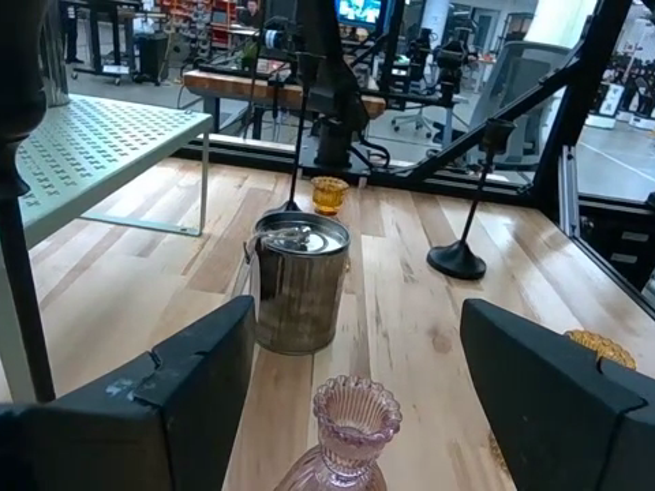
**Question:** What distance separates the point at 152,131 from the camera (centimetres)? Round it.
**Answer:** 39cm

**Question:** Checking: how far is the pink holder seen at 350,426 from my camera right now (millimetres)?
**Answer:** 203mm

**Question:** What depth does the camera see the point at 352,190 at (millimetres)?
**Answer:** 750mm

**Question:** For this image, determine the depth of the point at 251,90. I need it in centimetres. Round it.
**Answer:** 141cm

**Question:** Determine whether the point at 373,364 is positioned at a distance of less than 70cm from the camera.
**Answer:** Yes

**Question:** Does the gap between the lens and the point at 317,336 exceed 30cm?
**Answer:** Yes

